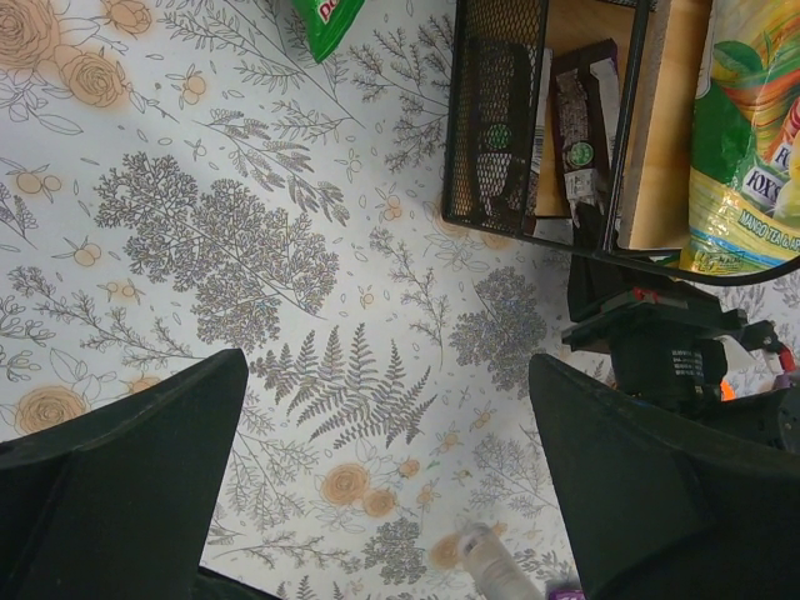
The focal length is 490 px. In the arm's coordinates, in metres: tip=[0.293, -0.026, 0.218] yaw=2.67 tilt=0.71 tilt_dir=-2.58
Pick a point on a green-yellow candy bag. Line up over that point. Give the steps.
Green-yellow candy bag: pixel (323, 38)
Where the gripper would land: (269, 254)
Gap right in the image ≈ 0.028 m
Gap up in the image ≈ 0.123 m
Image right, in the arm's axes = (cos(yaw), sin(yaw)) = (cos(2.67), sin(2.67)) = (-0.891, 0.454)
Image up, in the arm's axes = (-sin(yaw), cos(yaw)) = (-0.454, -0.891)
Move = gap right × image right + gap up × image up = 0.028 × (-0.891, 0.454) + 0.123 × (-0.454, -0.891) = (-0.081, -0.097) m
New position = tip + move = (0.293, -0.026) + (-0.081, -0.097) = (0.212, -0.123) m
Length of the move = √((-0.081)² + (-0.097)²) = 0.126 m
Lined up to begin with (within 0.02 m)? 0.126 ≥ 0.02, so no
